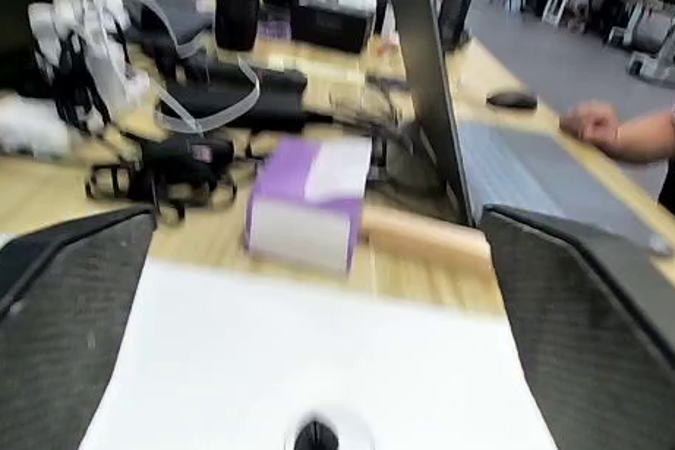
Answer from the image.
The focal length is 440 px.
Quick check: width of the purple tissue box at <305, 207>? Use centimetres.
9.4 centimetres
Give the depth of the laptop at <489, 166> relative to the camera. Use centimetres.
63.0 centimetres
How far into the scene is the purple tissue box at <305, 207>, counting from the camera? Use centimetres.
37.4 centimetres
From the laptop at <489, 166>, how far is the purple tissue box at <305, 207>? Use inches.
14.3 inches
